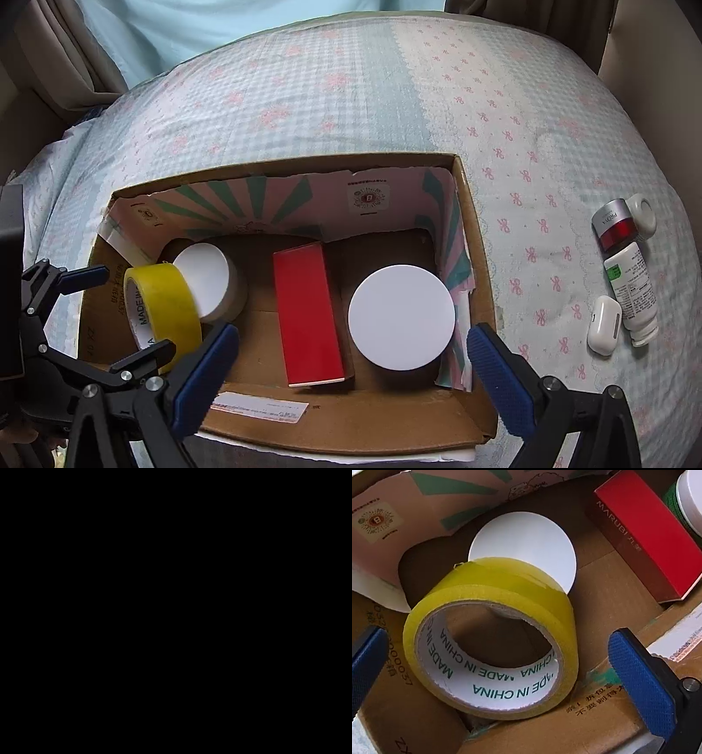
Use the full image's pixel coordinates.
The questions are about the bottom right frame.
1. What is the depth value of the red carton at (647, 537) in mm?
Around 166 mm.
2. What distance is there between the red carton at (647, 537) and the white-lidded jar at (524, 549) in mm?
About 89 mm, straight-line.
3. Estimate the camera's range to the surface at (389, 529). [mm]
Depth: 152 mm.
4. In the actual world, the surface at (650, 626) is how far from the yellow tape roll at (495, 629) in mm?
About 116 mm apart.
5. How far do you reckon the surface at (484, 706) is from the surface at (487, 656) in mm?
About 47 mm.
